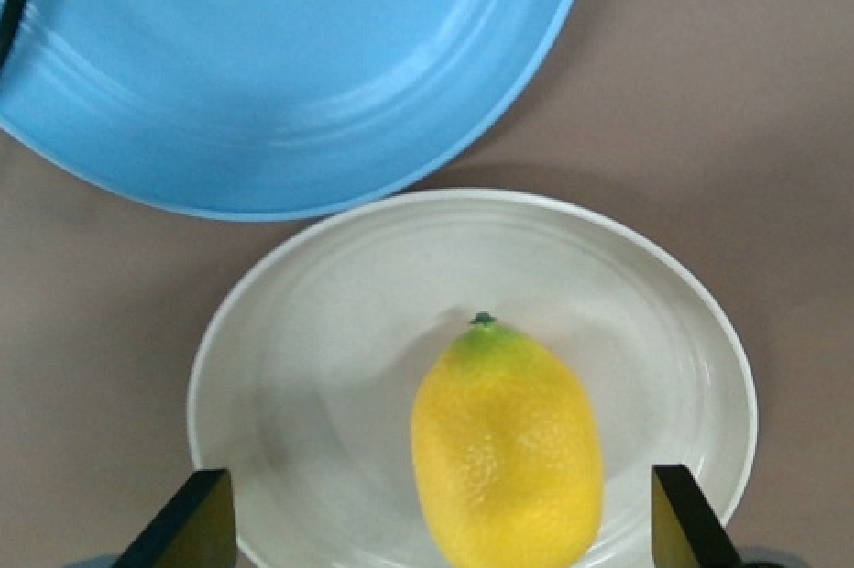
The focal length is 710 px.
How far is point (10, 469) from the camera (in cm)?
27.9
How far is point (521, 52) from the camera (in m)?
0.193
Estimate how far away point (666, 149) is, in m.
0.228
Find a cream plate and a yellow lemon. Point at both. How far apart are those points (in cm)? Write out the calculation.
Cream plate: pixel (303, 380), depth ~ 25.2 cm
Yellow lemon: pixel (506, 455), depth ~ 20.3 cm
Gap across the image ~ 7.2 cm
Depth gap = 25.2 - 20.3 = 4.9 cm
Distance = sqrt(gap across the image**2 + depth gap**2) = sqrt(7.2**2 + 4.9**2) = 8.7 cm
